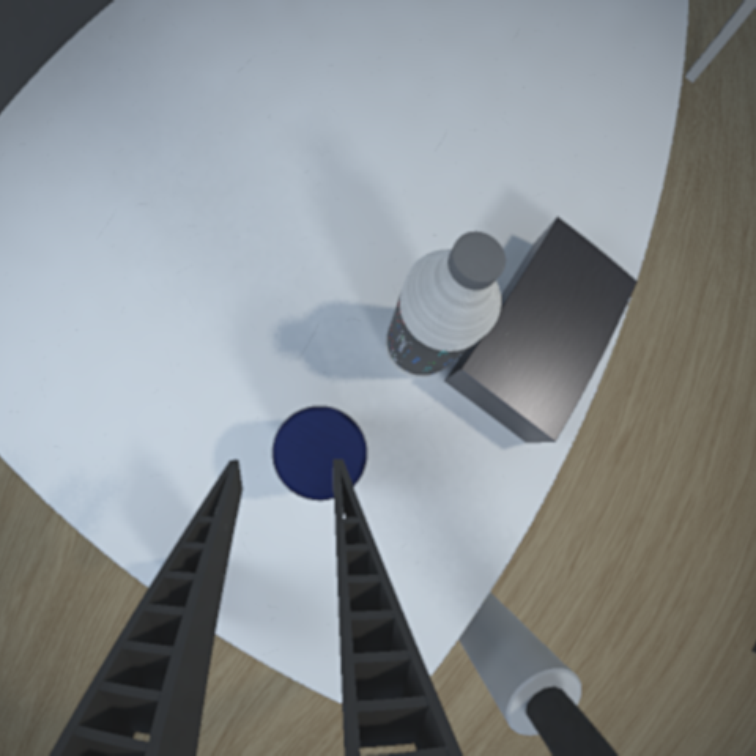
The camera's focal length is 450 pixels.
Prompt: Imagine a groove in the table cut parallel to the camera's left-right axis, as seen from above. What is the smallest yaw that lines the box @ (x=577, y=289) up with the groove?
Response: 54°

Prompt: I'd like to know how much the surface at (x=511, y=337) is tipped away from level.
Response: 0°

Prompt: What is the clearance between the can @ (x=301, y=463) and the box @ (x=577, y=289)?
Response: 10 centimetres

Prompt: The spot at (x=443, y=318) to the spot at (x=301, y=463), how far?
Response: 13 centimetres

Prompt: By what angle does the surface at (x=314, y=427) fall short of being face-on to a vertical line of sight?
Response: 0°

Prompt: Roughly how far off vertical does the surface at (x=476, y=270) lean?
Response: 89°

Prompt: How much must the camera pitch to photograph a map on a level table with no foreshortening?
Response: 9°

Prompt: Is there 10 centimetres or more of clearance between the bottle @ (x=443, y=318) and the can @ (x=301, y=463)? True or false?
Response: false

